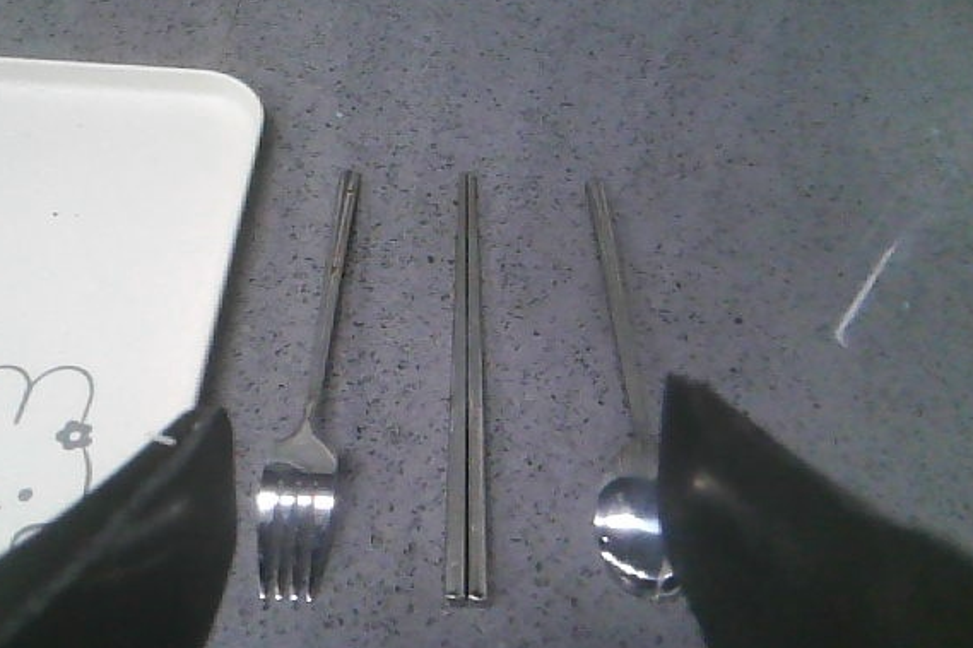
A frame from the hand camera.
[request] Does the end effector have to travel left to line up with the spoon? Answer yes or no.
[reply] No.
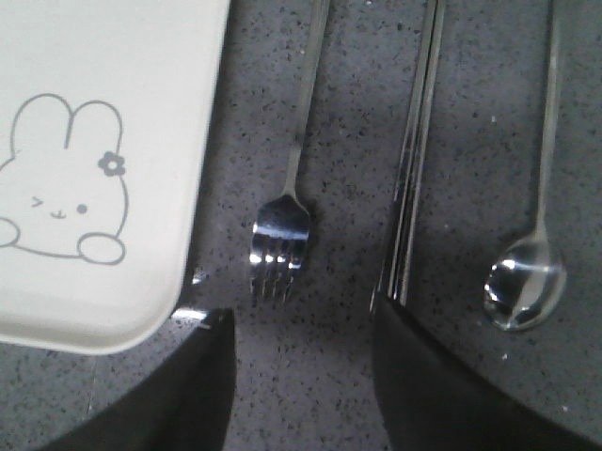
[request] Does the end effector have to travel left to line up with the spoon? Answer yes or no.
[reply] No.
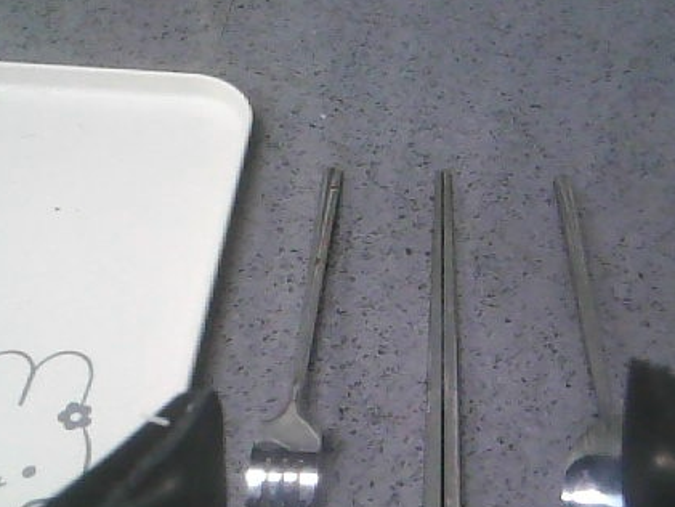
[request] Does the end effector have to travel left to line up with the spoon? Answer yes or no.
[reply] No.
